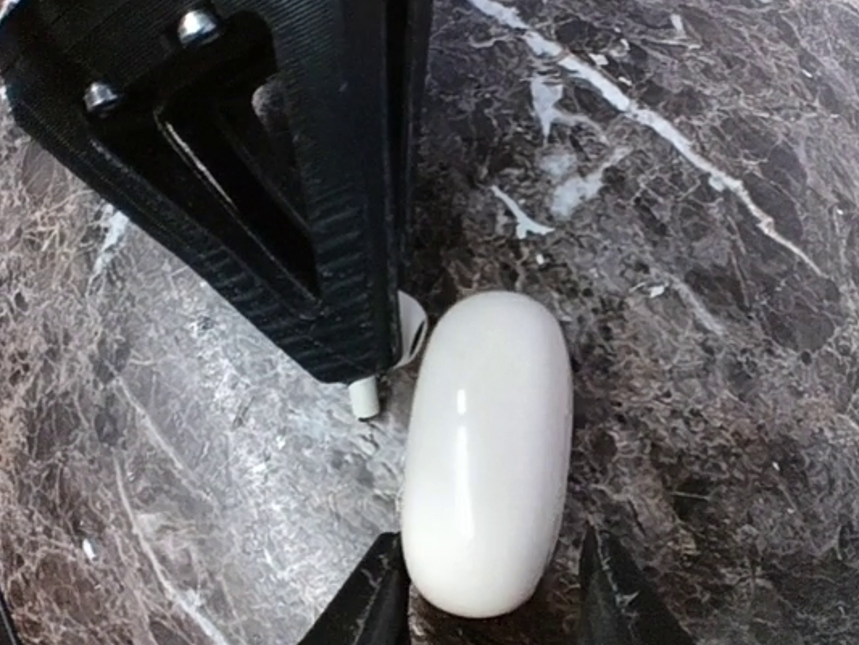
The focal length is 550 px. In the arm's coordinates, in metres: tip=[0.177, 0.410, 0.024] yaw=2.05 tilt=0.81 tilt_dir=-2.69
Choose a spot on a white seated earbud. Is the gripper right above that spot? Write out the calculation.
White seated earbud: pixel (492, 416)
Spot straight below the gripper: (494, 557)
Error right in the picture ≈ -0.001 m
Error up in the picture ≈ 0.024 m
Picture right, in the arm's axes = (cos(yaw), sin(yaw)) = (cos(2.05), sin(2.05)) = (-0.461, 0.887)
Picture up, in the arm's axes = (-sin(yaw), cos(yaw)) = (-0.887, -0.461)
Move = error right · picture right + error up · picture up = -0.001 · (-0.461, 0.887) + 0.024 · (-0.887, -0.461) = (-0.021, -0.012) m
New position = tip + move = (0.177, 0.410) + (-0.021, -0.012) = (0.156, 0.398) m
Distance to move = √((-0.021)² + (-0.012)²) = 0.024 m
Lined up (within 0.02 m)? 0.024 ≥ 0.02, so no
